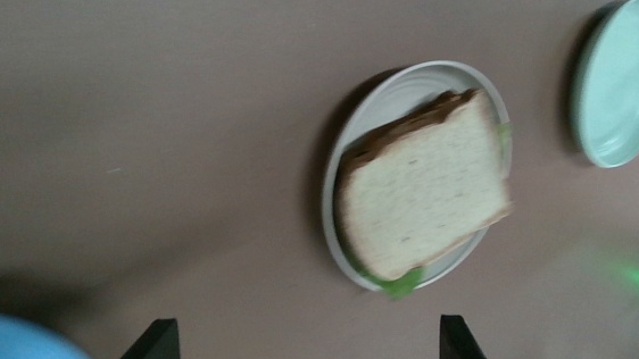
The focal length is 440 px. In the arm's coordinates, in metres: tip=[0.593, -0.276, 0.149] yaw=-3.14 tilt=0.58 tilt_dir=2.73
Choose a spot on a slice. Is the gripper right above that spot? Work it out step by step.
Slice: at (421, 183)
Going straight down, the gripper lands at: (201, 194)
Offset right in the image ≈ 0.171 m
Offset up in the image ≈ -0.020 m (measured in the arm's xy plane; from this camera angle, the point appears above the landing spot)
Image right, in the arm's axes = (cos(yaw), sin(yaw)) = (cos(-3.14), sin(-3.14)) = (-1.000, -0.002)
Image up, in the arm's axes = (-sin(yaw), cos(yaw)) = (0.002, -1.000)
Move = offset right * image right + offset up * image up = 0.171 * (-1.000, -0.002) + (-0.020) * (0.002, -1.000) = (-0.171, 0.020) m
Goal = tip + move = (0.593, -0.276) + (-0.171, 0.020) = (0.422, -0.256) m
Length of the move = sqrt((-0.171)^2 + 0.020^2) = 0.172 m
Lined up (within 0.02 m)? 0.172 >= 0.02, so no
